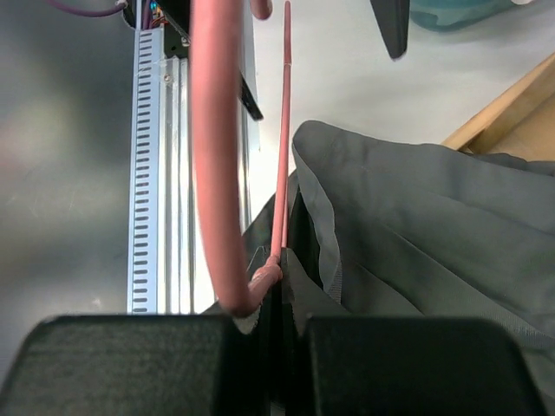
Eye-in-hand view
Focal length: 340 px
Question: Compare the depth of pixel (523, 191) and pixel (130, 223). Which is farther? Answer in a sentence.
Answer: Of pixel (523, 191) and pixel (130, 223), the more remote from the camera is pixel (130, 223).

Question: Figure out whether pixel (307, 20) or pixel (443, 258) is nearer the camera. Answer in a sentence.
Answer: Checking pixel (443, 258) against pixel (307, 20), the one with less depth is pixel (443, 258).

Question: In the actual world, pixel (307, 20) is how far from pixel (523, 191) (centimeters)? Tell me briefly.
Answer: Straight-line distance, pixel (307, 20) to pixel (523, 191): 31.9 cm.

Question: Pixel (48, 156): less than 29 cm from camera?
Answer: nope

